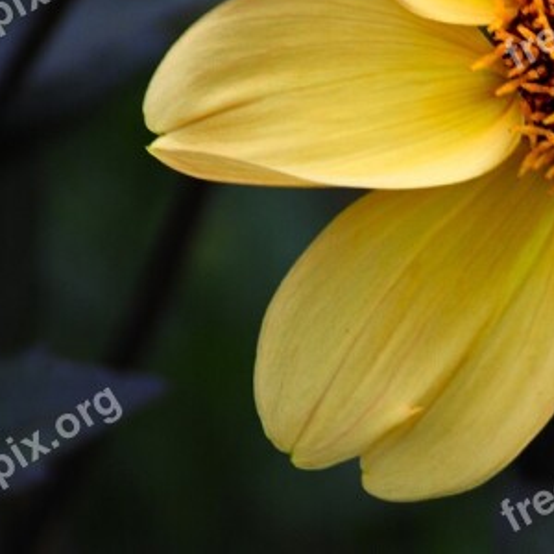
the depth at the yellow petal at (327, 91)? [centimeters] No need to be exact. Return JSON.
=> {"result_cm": 25}
